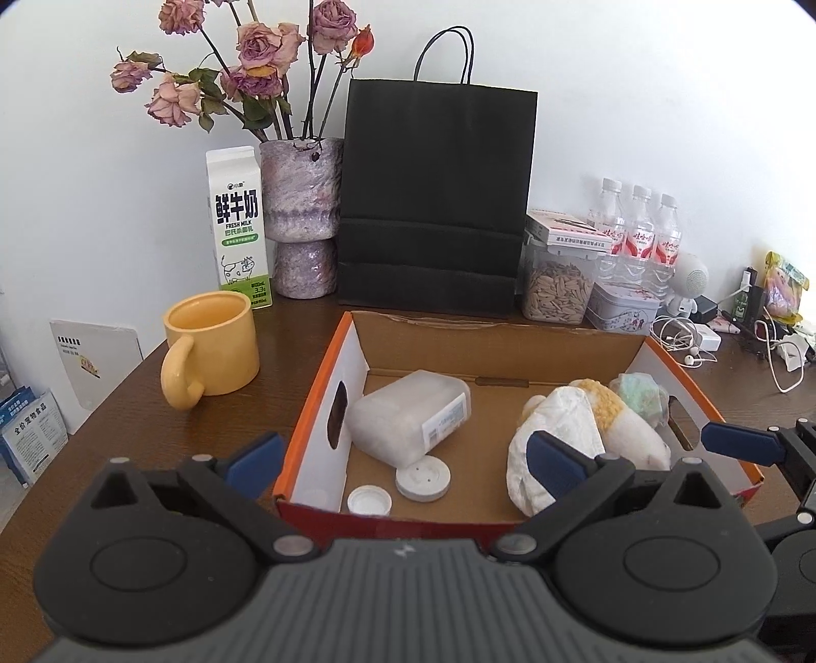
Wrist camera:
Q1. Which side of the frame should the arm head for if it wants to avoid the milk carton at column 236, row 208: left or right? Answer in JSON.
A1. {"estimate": "right"}

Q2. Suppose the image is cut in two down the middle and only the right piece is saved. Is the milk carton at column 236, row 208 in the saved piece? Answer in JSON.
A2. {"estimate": "no"}

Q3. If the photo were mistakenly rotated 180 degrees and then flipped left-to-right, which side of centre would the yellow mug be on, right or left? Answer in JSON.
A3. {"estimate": "left"}

